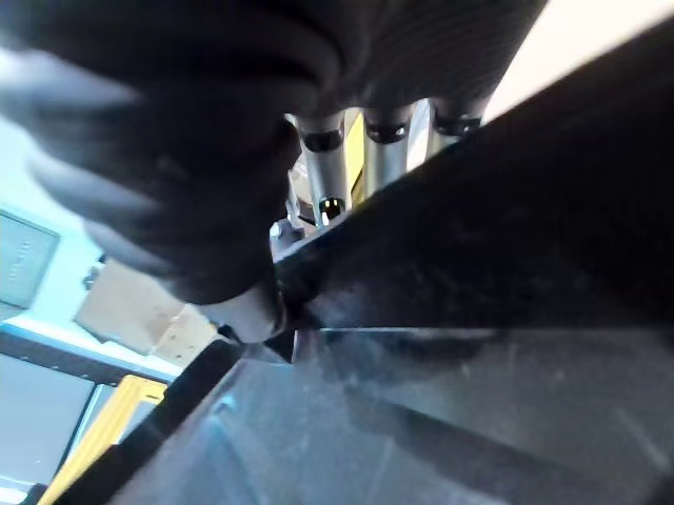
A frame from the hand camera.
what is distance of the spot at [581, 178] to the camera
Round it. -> Approx. 6 cm
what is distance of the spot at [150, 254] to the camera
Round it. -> Approx. 8 cm
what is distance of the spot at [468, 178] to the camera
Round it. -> Approx. 7 cm
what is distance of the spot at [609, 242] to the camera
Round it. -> Approx. 6 cm
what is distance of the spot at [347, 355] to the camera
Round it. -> Approx. 12 cm
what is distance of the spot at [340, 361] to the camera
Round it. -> Approx. 12 cm
